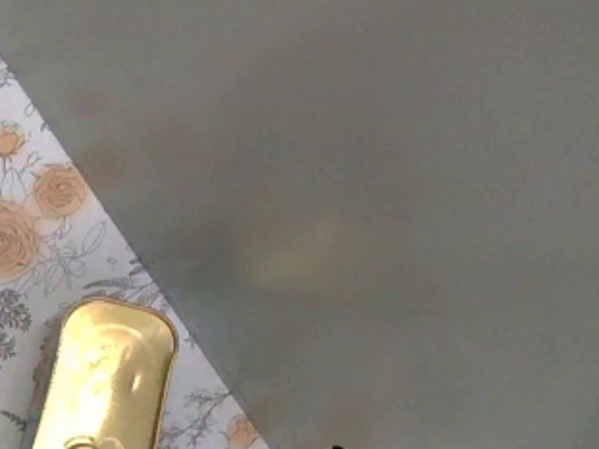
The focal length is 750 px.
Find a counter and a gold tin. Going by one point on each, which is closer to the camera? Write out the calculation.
Counter: at (411, 91), depth ≈ 20.6 cm
Gold tin: at (99, 421), depth ≈ 32.5 cm
Comparison: 20.6 < 32.5
Closer to the camera: counter
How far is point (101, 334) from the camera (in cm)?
33.7
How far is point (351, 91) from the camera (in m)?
0.224
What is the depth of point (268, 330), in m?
0.337
